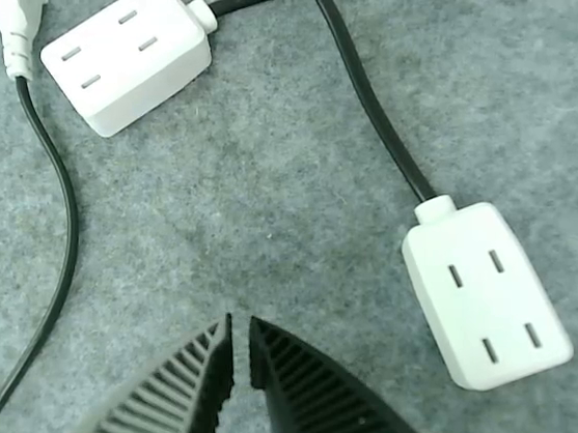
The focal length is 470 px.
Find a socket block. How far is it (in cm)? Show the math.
Pixel: (486, 295)
Edge pixels: (441, 197), (519, 378)
Size in pixels = √((519 − 441)² + (378 − 197)²) = 197 px
True size ≈ 5.6 cm
Distance from the camera = focal length × true size ÷ size in pixels = 470 × 5.6 ÷ 197 = 13.4 cm
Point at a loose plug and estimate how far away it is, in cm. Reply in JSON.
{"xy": [17, 31], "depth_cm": 17.5}
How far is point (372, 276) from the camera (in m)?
0.160
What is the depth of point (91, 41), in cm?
16.5
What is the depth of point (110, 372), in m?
0.160
